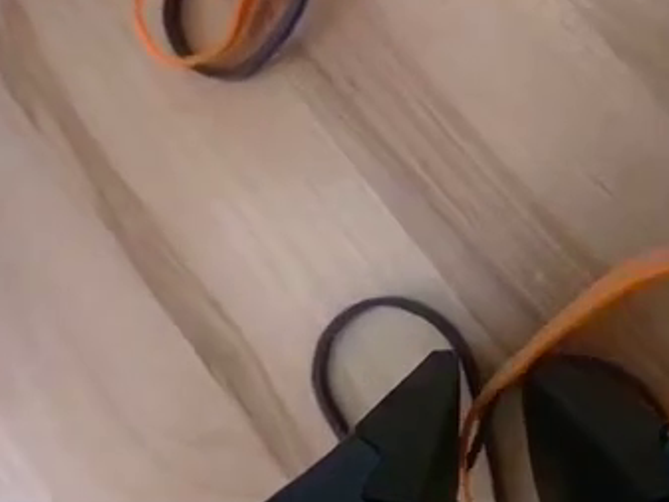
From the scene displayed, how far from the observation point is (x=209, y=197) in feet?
0.42

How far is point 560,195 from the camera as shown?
103 mm

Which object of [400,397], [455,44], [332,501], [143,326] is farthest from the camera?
[143,326]

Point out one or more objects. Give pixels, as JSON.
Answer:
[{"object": "orange rubber band", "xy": [632, 338]}]

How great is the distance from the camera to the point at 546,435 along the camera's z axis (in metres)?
0.09

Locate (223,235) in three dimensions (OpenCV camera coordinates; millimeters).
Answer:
(-20, -3, 127)

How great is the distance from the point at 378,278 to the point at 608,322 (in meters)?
0.04

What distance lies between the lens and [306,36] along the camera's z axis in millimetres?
121

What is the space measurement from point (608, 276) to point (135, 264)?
90 millimetres

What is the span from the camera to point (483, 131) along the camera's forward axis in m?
0.11

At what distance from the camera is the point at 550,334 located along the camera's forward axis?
0.10 meters

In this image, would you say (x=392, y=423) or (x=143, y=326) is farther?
(x=143, y=326)

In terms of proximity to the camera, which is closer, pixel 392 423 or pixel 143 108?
pixel 392 423

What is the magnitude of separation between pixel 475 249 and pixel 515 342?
0.057 ft

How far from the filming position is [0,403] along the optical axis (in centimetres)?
14.7

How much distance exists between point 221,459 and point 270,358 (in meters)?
0.02

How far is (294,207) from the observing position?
0.12 meters

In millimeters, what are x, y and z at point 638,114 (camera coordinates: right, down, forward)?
(49, -22, 99)
